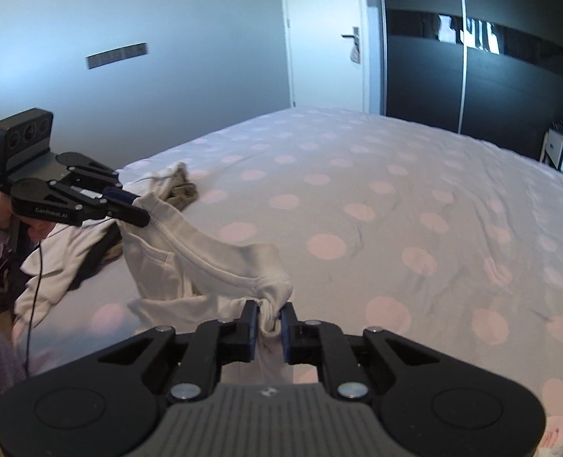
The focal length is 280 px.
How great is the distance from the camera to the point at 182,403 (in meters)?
0.05

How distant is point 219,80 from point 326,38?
1.07 meters

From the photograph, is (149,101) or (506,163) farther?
(149,101)

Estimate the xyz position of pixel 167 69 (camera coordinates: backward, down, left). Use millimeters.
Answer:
(-1663, -1135, 785)

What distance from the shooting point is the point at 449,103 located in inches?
71.90

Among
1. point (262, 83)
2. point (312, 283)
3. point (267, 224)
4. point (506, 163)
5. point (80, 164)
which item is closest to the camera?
point (80, 164)

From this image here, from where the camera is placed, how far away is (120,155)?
5.399 feet

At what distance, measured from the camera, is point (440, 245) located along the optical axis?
1.668 ft

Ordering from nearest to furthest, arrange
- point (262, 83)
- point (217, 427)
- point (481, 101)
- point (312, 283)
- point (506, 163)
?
1. point (217, 427)
2. point (312, 283)
3. point (506, 163)
4. point (481, 101)
5. point (262, 83)

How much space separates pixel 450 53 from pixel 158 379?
2490 mm

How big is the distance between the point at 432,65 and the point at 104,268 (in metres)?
2.45

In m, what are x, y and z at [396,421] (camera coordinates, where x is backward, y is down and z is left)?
(-0.044, 0.038, -0.023)

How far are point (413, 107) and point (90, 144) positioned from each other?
8.023ft

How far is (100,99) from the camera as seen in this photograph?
54.73 inches

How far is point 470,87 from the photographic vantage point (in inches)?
64.54

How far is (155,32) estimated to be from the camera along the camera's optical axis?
4.813 ft

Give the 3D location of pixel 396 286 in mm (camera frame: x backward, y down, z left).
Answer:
(-433, 93, -189)

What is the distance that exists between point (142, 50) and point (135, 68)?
0.14 metres

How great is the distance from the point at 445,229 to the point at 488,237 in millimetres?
113

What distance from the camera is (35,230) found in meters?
0.23

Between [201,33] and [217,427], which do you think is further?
[201,33]

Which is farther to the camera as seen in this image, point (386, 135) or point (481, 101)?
point (481, 101)

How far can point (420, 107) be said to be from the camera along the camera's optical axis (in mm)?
2019
